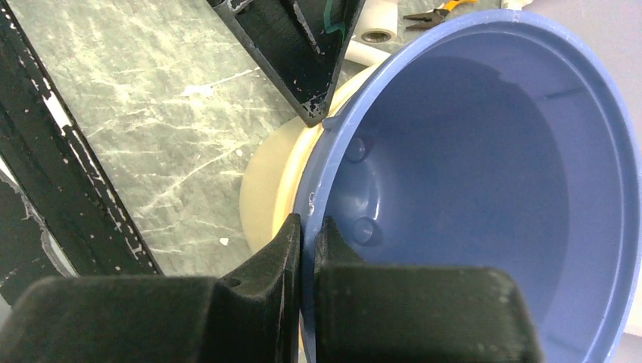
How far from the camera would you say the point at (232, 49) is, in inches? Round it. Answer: The point at (232, 49) sits about 15 in away.
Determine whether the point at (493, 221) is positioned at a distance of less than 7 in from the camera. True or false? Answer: False.
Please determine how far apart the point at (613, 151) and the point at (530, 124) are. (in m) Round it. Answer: Just about 0.05 m.
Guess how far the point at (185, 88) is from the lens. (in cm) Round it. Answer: The point at (185, 88) sits about 37 cm away.
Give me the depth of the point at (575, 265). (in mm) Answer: It's roughly 239 mm from the lens.
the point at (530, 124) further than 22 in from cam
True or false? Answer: False.
